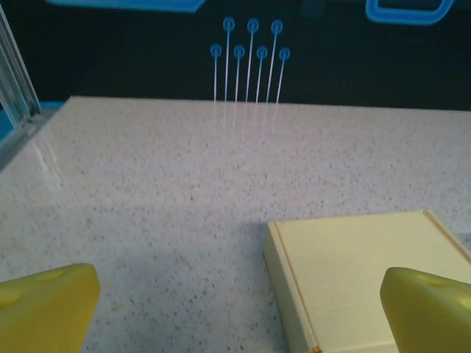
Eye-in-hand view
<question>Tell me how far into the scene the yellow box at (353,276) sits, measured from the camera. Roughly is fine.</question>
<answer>202 mm</answer>
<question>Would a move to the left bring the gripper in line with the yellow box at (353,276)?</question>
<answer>nope</answer>
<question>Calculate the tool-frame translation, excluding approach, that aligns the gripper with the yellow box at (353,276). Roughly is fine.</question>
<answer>right 81 mm and down 82 mm</answer>
